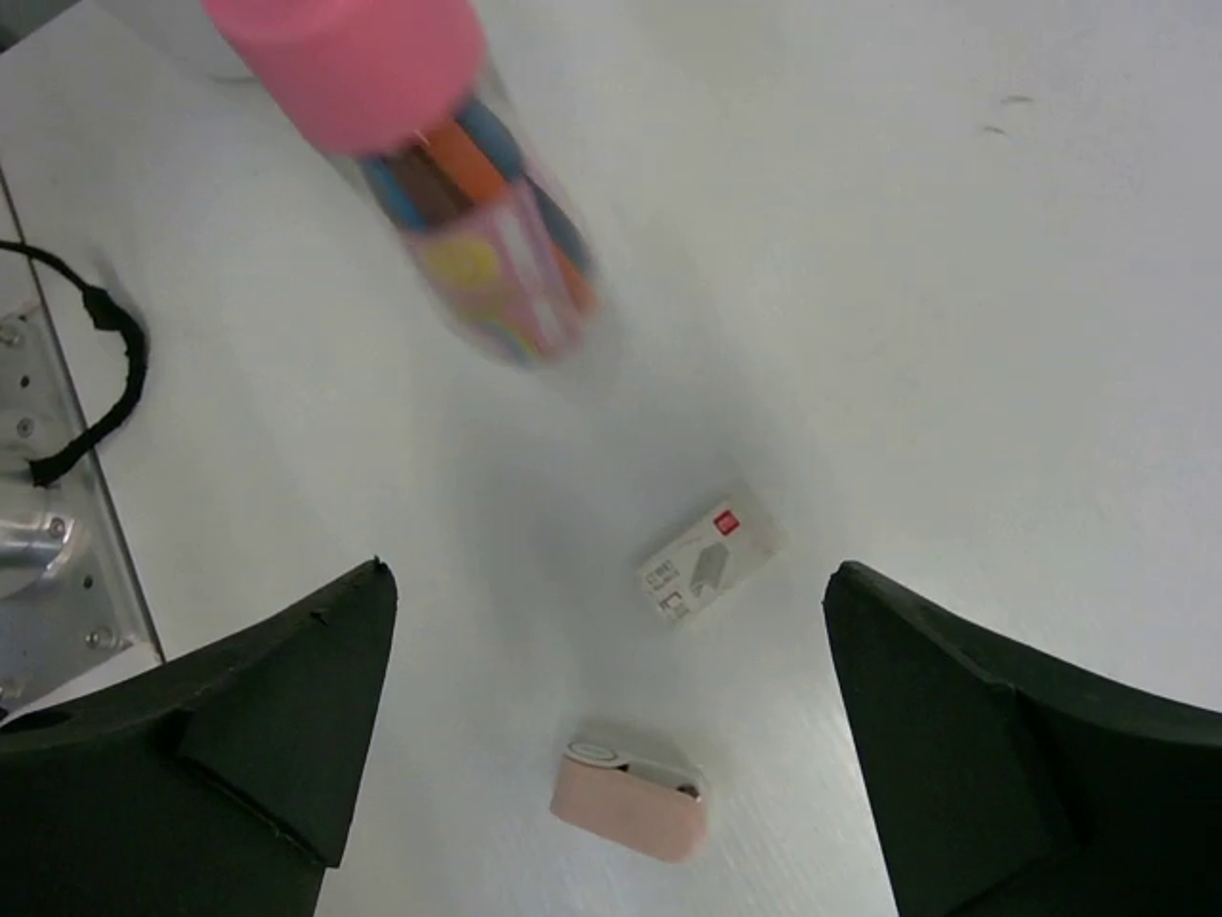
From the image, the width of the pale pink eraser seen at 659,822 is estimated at 1.0 in.
